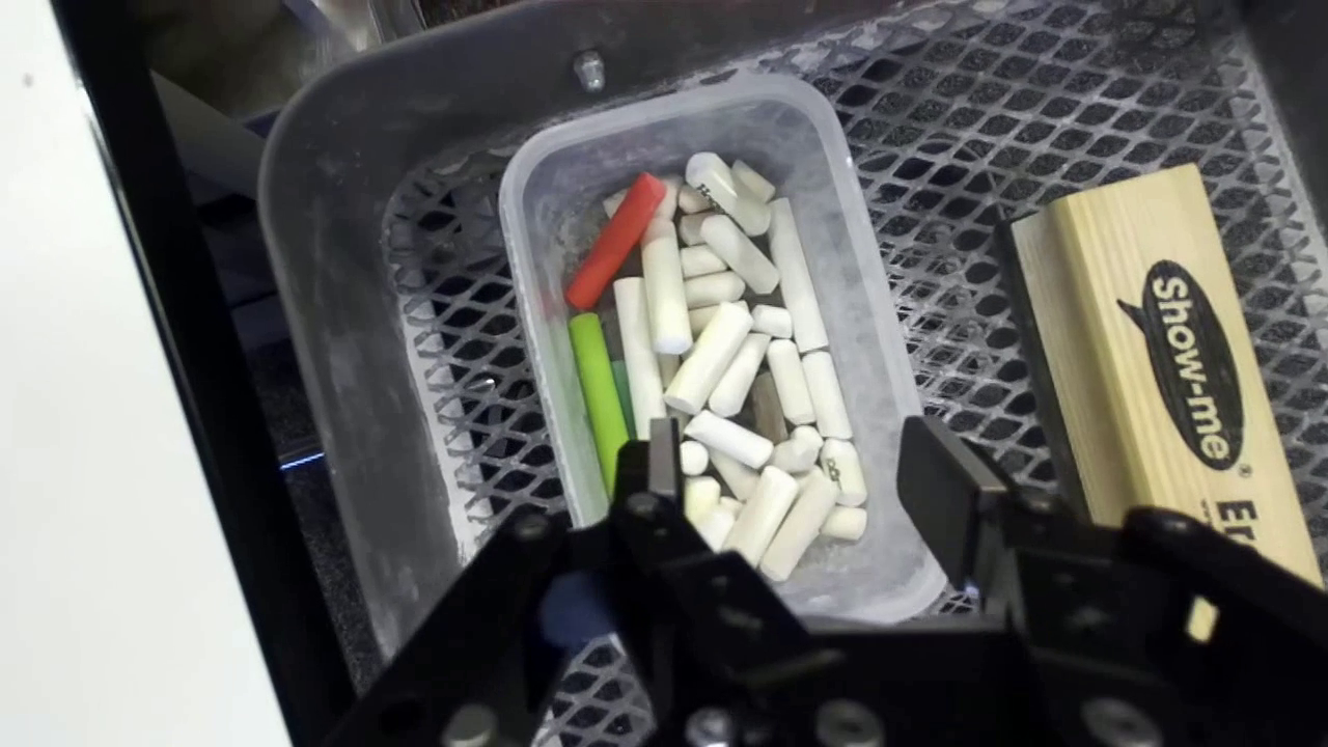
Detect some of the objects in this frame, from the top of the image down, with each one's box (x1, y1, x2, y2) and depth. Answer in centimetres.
1. clear plastic container: [500, 76, 944, 622], 19.1 cm
2. white chalk: [686, 153, 771, 237], 20.1 cm
3. white chalk: [730, 160, 776, 203], 21.3 cm
4. red chalk: [565, 172, 667, 311], 20.8 cm
5. white chalk: [769, 198, 828, 353], 21.6 cm
6. white chalk: [701, 215, 779, 295], 20.8 cm
7. white chalk: [641, 218, 693, 355], 20.1 cm
8. white chalk: [613, 277, 665, 439], 20.5 cm
9. white chalk: [664, 303, 752, 415], 20.1 cm
10. white chalk: [751, 304, 793, 338], 21.5 cm
11. green chalk: [569, 313, 628, 496], 20.3 cm
12. white chalk: [708, 333, 771, 417], 20.6 cm
13. white chalk: [766, 339, 814, 425], 21.5 cm
14. white chalk: [685, 411, 773, 469], 20.7 cm
15. white chalk: [821, 439, 867, 506], 21.2 cm
16. white chalk: [680, 441, 710, 476], 20.7 cm
17. white chalk: [709, 448, 759, 502], 21.1 cm
18. white chalk: [723, 467, 798, 566], 20.3 cm
19. white chalk: [758, 470, 839, 582], 20.7 cm
20. white chalk: [821, 505, 866, 542], 21.2 cm

